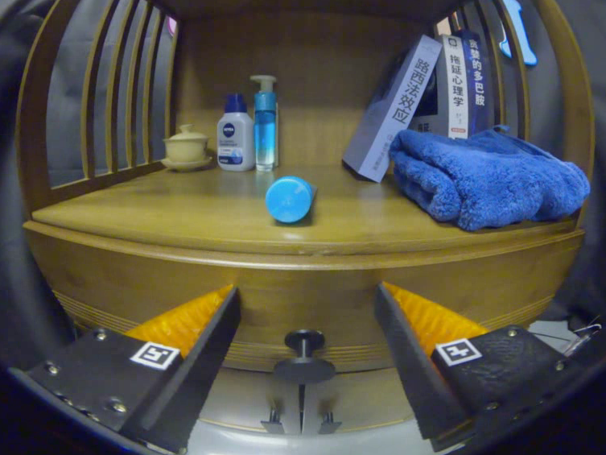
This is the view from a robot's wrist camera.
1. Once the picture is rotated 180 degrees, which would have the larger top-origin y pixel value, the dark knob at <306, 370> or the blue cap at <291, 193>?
the blue cap
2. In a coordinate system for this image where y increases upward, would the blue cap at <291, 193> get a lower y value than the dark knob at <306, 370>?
no
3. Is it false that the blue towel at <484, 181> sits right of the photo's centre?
no
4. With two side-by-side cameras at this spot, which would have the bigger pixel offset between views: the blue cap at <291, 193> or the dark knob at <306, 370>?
the dark knob
